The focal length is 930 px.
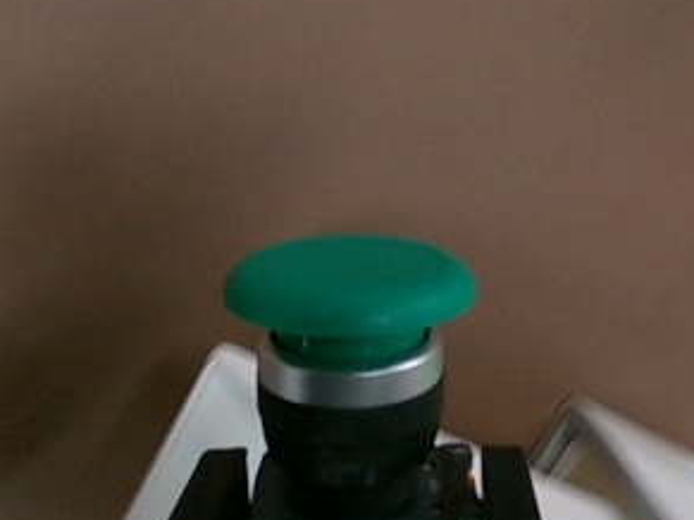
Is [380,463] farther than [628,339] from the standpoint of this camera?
No

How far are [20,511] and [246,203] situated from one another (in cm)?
17.9

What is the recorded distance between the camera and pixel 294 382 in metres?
0.14

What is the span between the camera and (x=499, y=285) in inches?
17.03

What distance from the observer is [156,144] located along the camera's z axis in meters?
0.40

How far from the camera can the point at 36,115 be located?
388 millimetres

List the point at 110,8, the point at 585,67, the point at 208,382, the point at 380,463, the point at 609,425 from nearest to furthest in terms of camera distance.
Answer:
the point at 380,463, the point at 208,382, the point at 110,8, the point at 585,67, the point at 609,425

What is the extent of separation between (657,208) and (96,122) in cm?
25.5

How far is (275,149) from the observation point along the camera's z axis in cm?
40.1

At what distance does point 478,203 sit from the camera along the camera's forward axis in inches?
16.45

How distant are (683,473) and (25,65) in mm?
344

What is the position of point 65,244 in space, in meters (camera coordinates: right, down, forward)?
(-0.120, -0.008, 0.408)

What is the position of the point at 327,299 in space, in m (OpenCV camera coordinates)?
(-0.003, 0.005, 0.134)

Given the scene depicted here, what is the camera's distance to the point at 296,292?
0.447 feet

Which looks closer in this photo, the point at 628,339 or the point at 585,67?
the point at 585,67

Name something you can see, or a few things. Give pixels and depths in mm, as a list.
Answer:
- green-capped button (349, 292): 135 mm

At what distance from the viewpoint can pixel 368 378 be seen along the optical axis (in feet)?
0.44

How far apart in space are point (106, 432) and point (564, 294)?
0.22m
